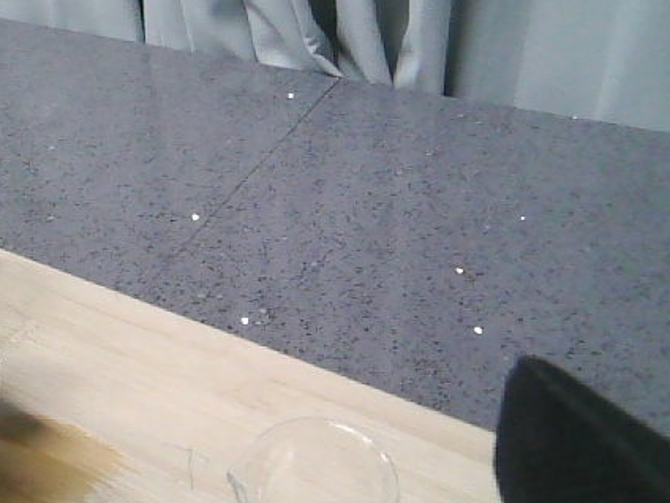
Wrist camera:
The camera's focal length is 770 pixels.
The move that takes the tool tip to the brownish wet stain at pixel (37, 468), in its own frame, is 82 mm to the left, 141 mm down and 163 mm forward.
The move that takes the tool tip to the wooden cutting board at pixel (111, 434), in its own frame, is 54 mm to the left, 136 mm down and 179 mm forward.
